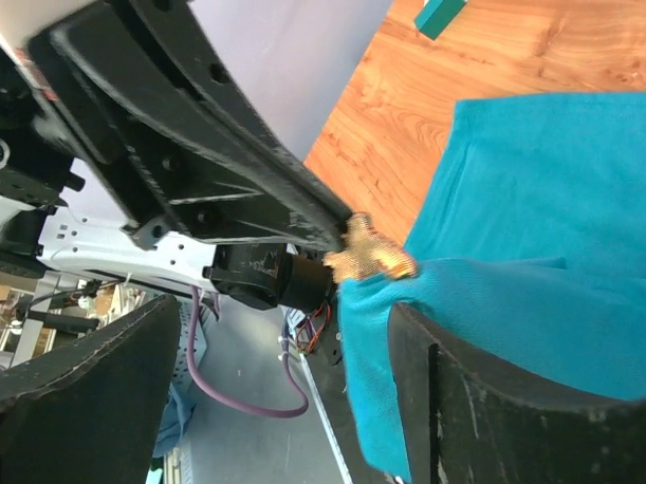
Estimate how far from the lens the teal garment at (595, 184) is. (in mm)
approx. 308mm

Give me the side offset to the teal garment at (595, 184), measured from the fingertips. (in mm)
208mm to the right

